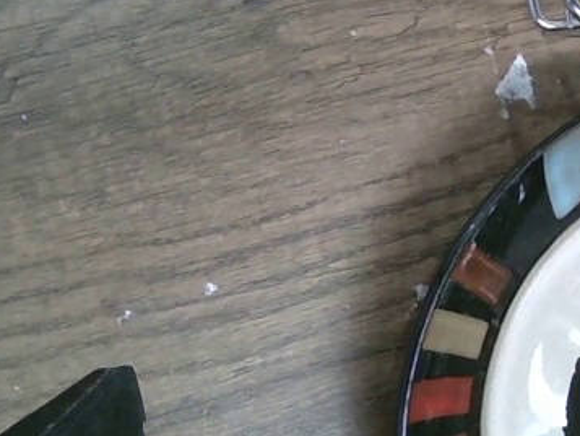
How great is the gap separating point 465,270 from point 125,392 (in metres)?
0.119

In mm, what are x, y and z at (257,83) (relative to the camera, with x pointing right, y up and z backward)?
(-10, 42, -198)

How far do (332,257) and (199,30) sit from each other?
0.269 ft

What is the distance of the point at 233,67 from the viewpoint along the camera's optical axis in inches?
7.72

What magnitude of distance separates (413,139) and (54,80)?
111 mm

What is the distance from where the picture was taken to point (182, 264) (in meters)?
0.198

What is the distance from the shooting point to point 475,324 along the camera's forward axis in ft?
0.629

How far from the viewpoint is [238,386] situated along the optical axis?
20.3 cm

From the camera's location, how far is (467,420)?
196 mm

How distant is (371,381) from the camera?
0.210 meters

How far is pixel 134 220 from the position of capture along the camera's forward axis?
0.195 m

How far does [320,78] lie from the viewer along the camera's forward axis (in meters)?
0.201

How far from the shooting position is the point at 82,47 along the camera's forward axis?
189 mm

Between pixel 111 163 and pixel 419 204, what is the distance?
0.098 meters

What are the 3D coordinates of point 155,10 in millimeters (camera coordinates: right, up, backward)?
(-40, 62, -191)

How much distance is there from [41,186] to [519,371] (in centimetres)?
15.8

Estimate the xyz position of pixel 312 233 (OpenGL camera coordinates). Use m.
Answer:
(0.007, -0.005, -0.203)

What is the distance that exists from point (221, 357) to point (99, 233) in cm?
5.2
